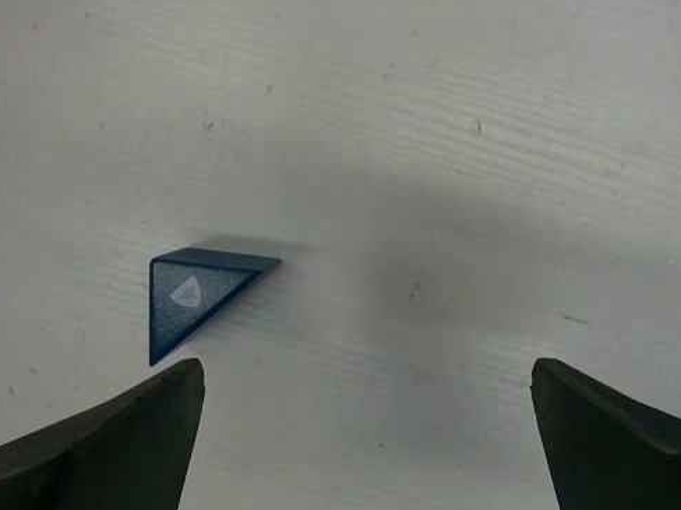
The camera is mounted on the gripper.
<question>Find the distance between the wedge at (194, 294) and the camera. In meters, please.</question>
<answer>0.19 meters.</answer>
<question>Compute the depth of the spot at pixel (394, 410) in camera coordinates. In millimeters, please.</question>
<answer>218 millimeters.</answer>
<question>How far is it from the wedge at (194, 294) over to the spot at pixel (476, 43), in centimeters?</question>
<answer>13 centimeters.</answer>
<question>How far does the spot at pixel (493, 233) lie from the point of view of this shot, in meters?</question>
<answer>0.20 meters.</answer>
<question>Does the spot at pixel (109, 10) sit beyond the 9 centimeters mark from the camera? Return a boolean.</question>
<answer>True</answer>
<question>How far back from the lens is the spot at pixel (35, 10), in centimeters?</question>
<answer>22 centimeters.</answer>
